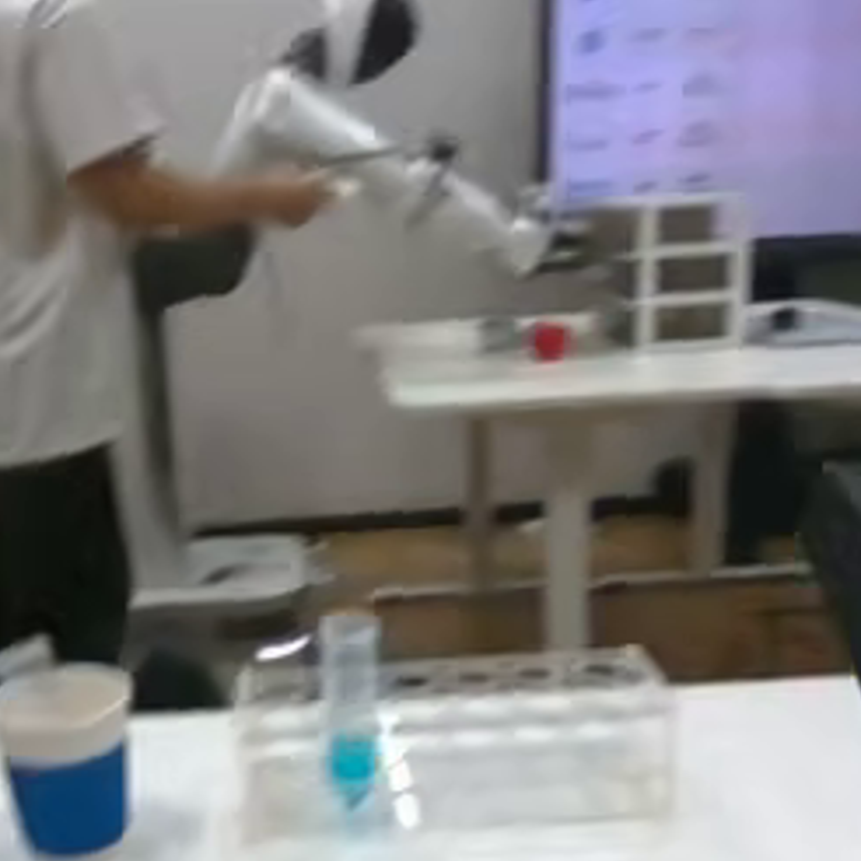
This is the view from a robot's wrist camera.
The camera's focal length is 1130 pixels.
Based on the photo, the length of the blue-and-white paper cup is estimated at 10.0cm.
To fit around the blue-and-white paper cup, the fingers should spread 6.2cm.
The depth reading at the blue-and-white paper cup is 62.2cm.
